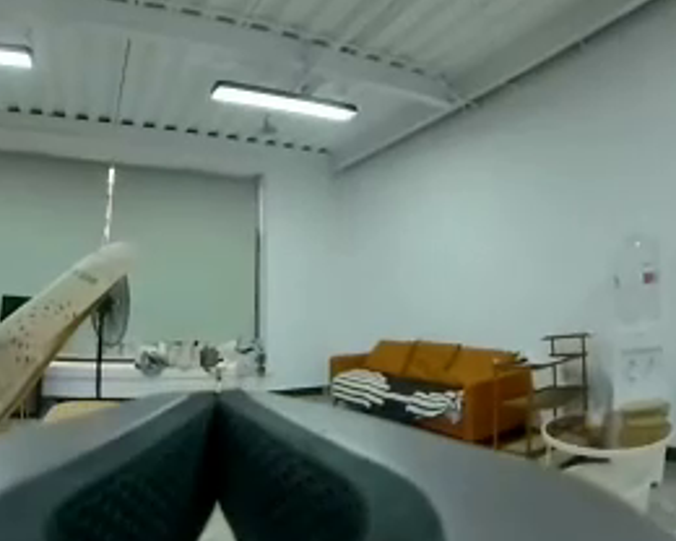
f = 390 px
> How far is the flat tan packet at (11, 347) from where the picture was taken in metres? Digits only.
0.15
> Report the depth value at pixel (292, 250). [metres] Digits only.
4.78
> which of pixel (573, 188) and pixel (219, 266) does the camera see from farther away
pixel (219, 266)
> What is the true 3D distance from pixel (292, 323) to the flat tan packet at (11, 347) in metres? Digits only.
4.62
> Find the distance between pixel (292, 323) and the camera. [metres] Digits only.
4.72
